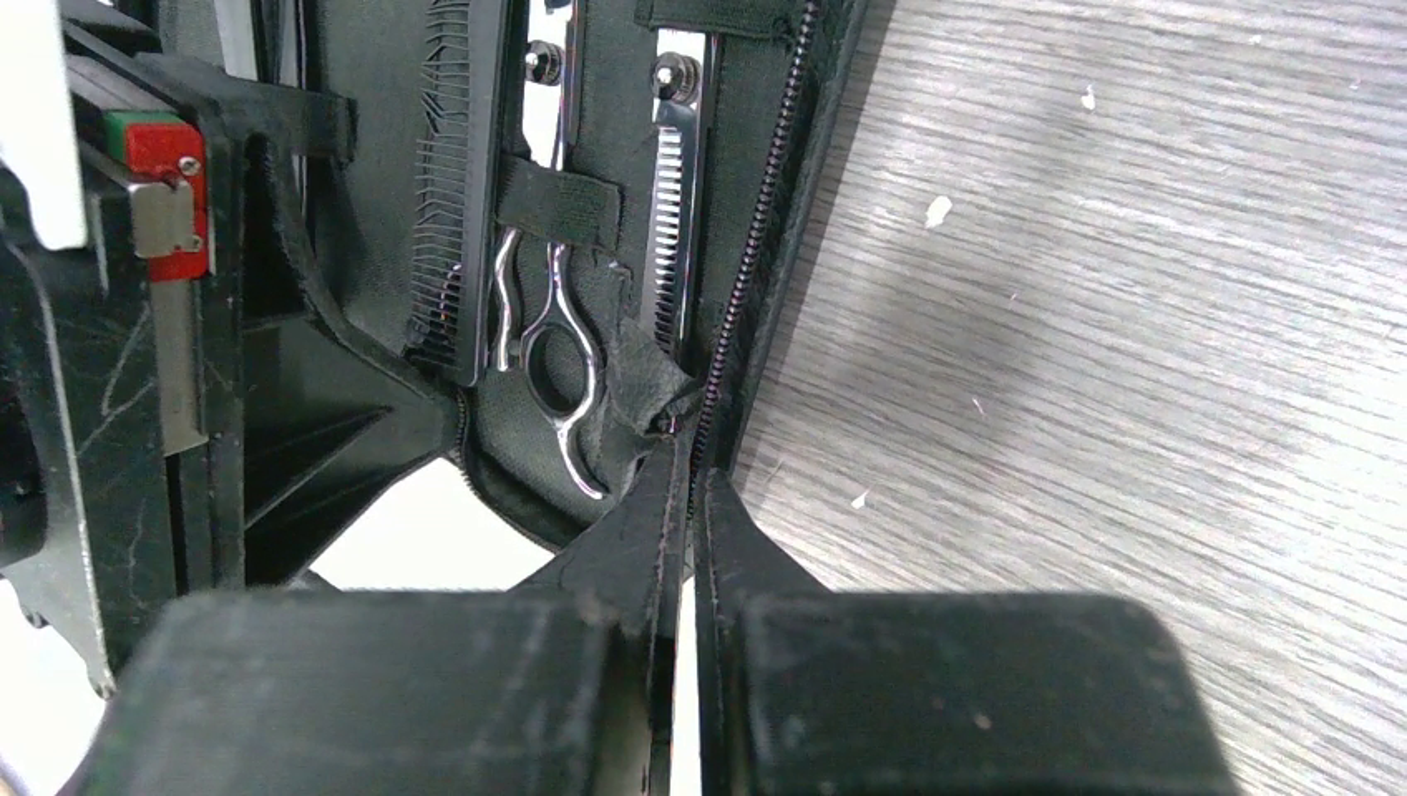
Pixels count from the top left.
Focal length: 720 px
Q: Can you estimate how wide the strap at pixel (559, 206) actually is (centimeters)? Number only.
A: 1.6
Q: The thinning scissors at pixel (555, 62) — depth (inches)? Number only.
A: 6.2
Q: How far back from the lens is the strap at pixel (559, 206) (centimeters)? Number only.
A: 16.2
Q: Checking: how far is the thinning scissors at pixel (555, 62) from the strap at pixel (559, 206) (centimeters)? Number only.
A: 3.1
